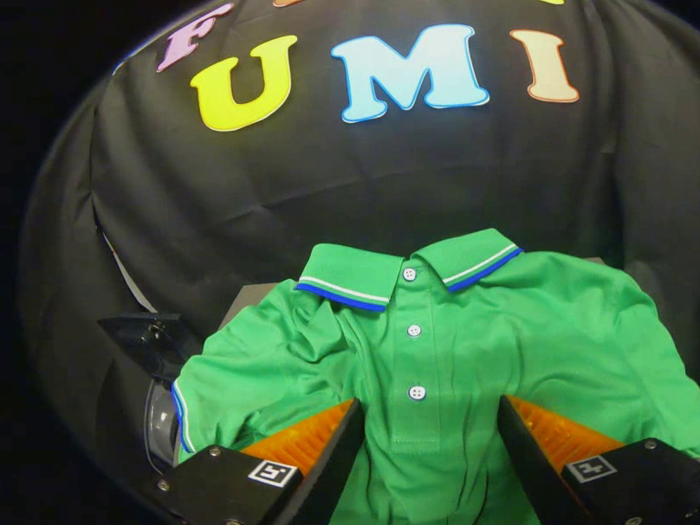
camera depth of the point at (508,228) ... 0.707m
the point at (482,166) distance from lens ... 0.627m
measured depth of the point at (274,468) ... 0.070m
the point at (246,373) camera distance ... 0.182m
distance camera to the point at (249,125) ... 0.646m
